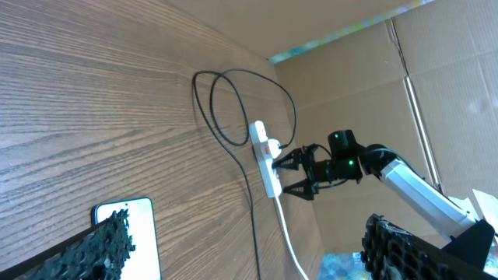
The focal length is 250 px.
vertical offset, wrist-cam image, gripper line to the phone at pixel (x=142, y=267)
Target offset 19.2 centimetres down.
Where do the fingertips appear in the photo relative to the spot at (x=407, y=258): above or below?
The fingertips appear above the spot at (x=407, y=258) in the photo.
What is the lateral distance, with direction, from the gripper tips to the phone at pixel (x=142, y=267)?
12.6 centimetres left.
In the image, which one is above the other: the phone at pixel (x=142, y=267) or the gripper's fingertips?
In the image, the gripper's fingertips are above the phone at pixel (x=142, y=267).
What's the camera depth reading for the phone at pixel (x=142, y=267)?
It's about 29.6 centimetres away.
